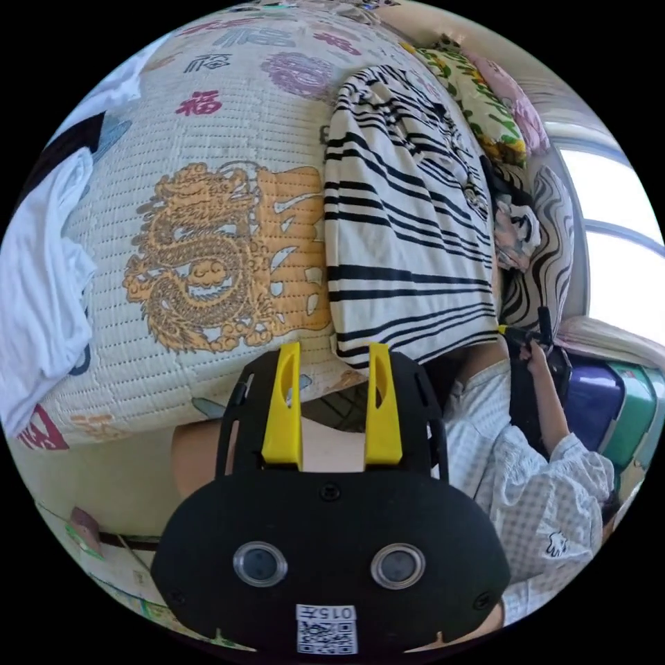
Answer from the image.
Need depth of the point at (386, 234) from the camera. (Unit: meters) about 0.180 m
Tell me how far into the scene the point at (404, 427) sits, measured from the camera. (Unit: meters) about 0.070 m
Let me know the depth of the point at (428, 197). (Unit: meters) about 0.220 m
